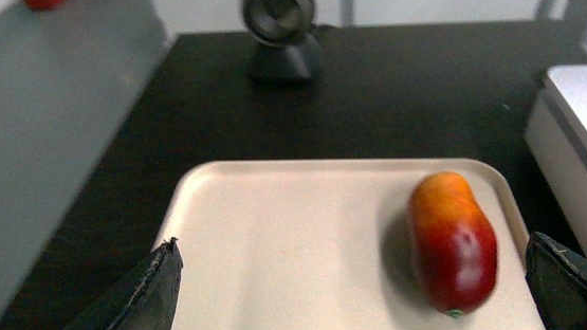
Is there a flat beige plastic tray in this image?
yes

